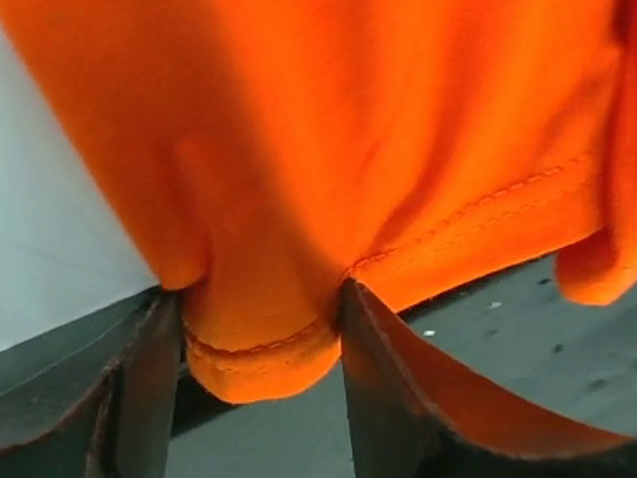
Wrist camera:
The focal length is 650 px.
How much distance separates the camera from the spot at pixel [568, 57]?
137 millimetres

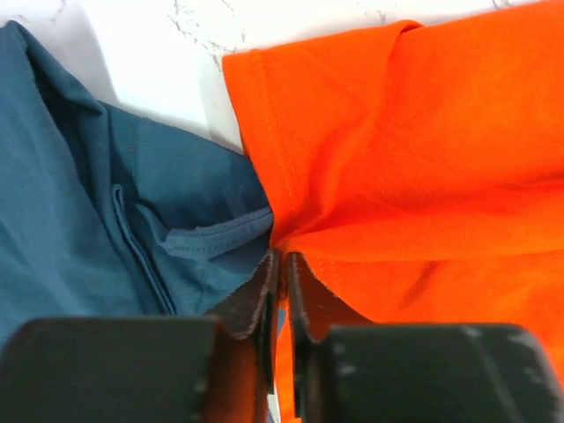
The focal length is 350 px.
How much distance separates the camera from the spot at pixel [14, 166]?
139 millimetres

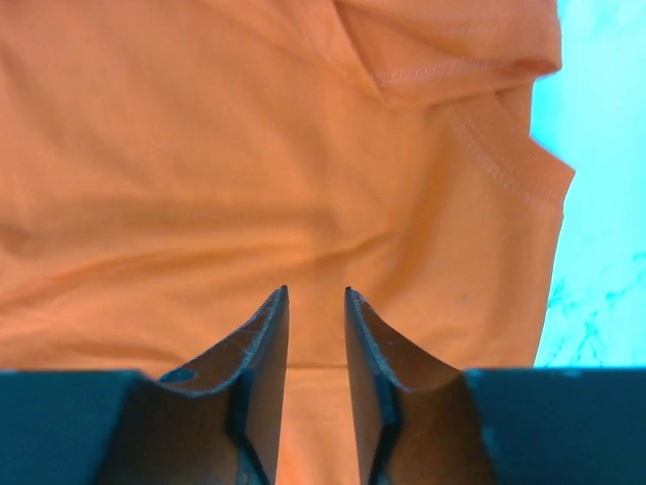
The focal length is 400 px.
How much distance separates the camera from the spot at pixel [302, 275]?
198 millimetres

